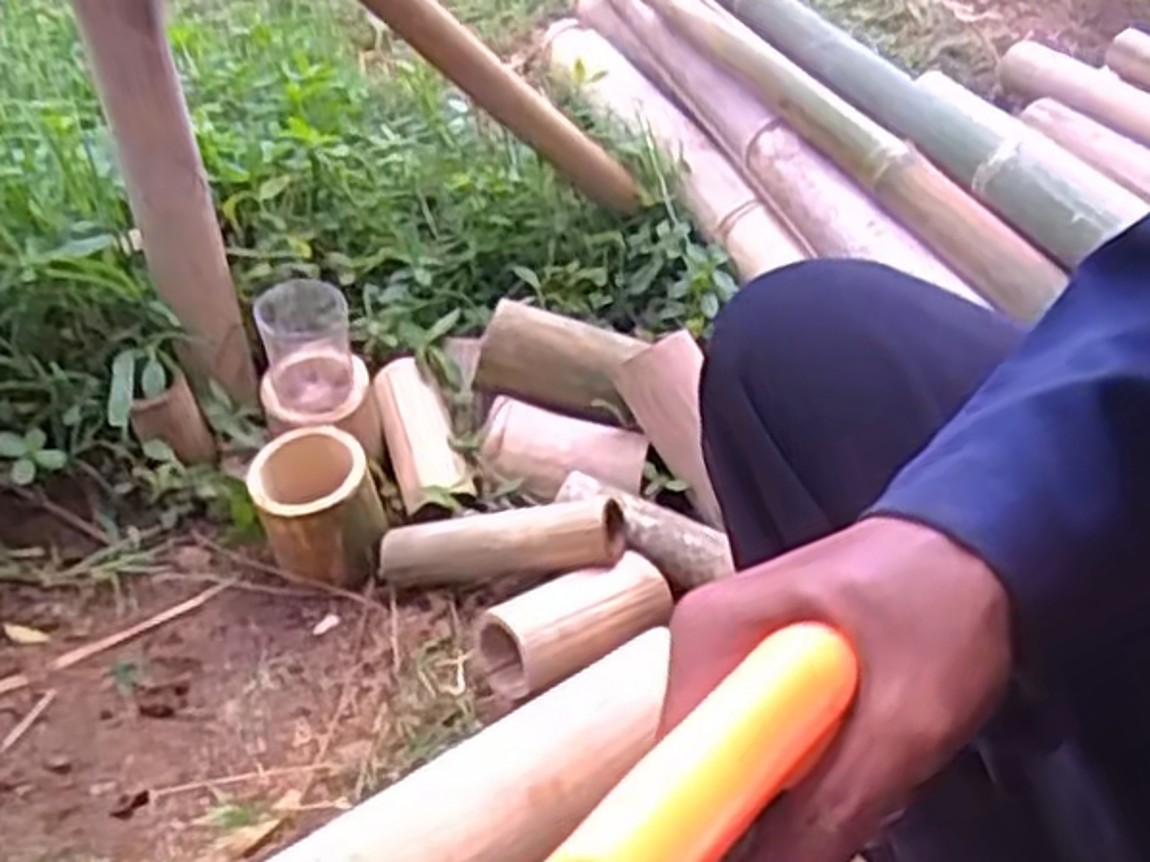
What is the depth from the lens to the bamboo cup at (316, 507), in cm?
86.2
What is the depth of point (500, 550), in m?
0.848
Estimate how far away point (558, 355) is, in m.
0.951
